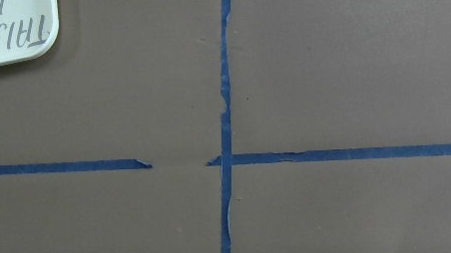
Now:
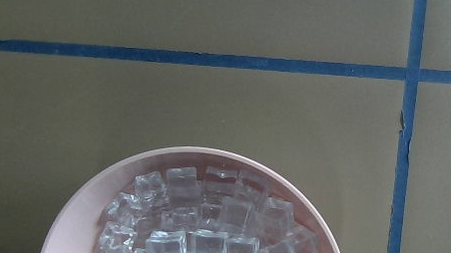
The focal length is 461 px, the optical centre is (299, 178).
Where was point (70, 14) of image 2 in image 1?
[358, 123]
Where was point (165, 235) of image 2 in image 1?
out of view
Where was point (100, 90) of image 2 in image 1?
[391, 186]
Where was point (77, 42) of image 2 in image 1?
[366, 146]
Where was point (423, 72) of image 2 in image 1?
out of view
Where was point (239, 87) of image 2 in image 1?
out of view
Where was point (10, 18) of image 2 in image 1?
[304, 133]
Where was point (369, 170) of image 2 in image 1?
out of view
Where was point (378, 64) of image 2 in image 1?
out of view
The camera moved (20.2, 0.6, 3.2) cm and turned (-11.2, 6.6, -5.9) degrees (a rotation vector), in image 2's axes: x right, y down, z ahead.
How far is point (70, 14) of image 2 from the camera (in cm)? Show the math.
In image 1: (358, 123)
Lens distortion: small
Without the rotation = (358, 123) rotated by (11.2, -6.6, 5.9) degrees = (316, 33)
Shift in x = 316 - 70 = 246 px
Pixels from centre = 316 - 299 = 17 px
Depth = (focal length * move right - pixels from centre * move ahead) / shift = (461 * 20.2 - 17 * 3.2) / 246 = (9312.2 - 54.4) / 246 = 9257.8 / 246 = 37.6 cm
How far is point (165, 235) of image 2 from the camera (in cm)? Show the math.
In image 1: out of view, so can't triangulate
Estimated depth: about 33.5 cm
